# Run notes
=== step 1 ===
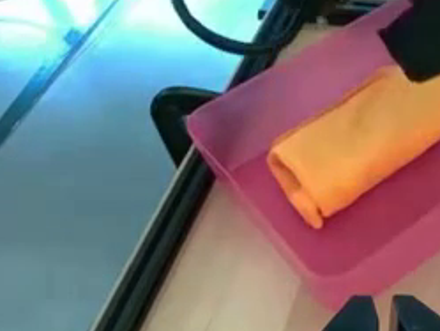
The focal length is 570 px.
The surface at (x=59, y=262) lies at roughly 1.6 meters from the camera.
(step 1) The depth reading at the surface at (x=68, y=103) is 2.1 meters.
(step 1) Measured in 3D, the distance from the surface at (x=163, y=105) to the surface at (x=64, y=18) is 2.0 meters.
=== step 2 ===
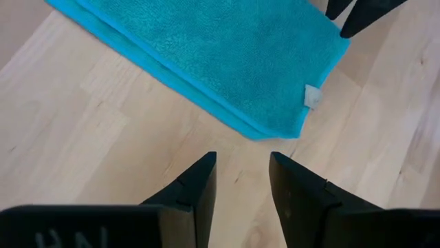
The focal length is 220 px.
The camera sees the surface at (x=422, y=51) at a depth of 0.3 meters.
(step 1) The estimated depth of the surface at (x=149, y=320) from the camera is 0.4 meters.
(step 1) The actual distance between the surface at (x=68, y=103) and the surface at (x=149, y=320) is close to 1.7 meters.
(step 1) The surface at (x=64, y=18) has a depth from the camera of 2.4 meters.
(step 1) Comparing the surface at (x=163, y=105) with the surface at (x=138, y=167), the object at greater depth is the surface at (x=138, y=167).
